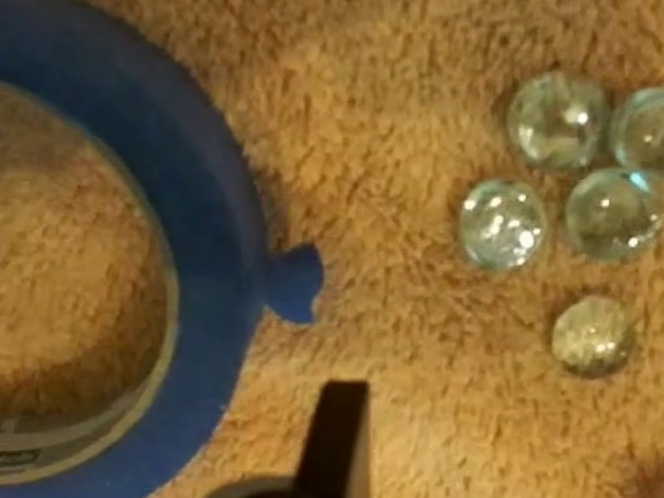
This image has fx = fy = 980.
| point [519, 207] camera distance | 19.9 centimeters |
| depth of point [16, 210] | 20.8 centimeters |
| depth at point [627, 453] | 21.5 centimeters |
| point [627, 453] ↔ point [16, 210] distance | 14.0 centimeters |
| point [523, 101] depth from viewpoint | 19.4 centimeters |
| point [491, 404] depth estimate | 21.2 centimeters |
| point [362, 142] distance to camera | 19.9 centimeters |
